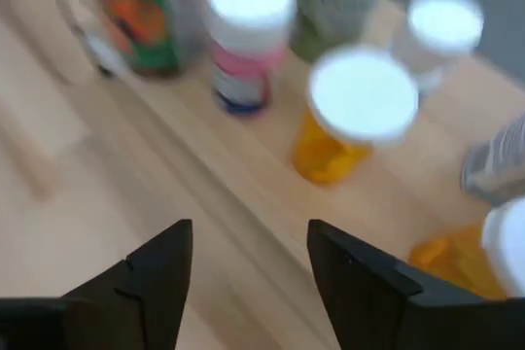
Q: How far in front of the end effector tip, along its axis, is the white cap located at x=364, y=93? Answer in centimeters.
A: roughly 4.2cm
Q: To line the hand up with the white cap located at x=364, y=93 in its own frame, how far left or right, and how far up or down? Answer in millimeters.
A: right: 49mm, up: 42mm
